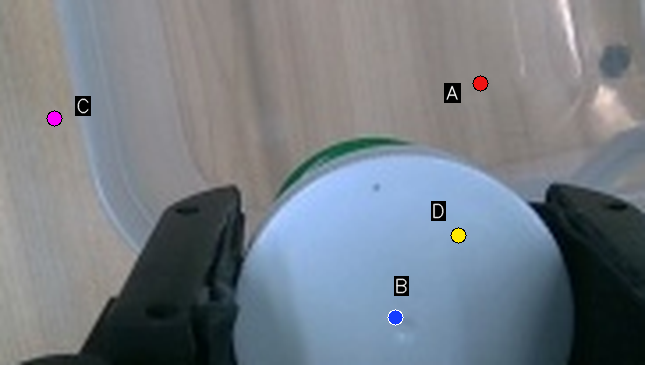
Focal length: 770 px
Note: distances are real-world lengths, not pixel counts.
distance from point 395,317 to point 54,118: 0.196m
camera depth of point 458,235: 0.083m
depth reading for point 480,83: 0.259m
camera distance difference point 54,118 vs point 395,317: 0.168m
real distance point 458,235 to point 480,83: 0.184m
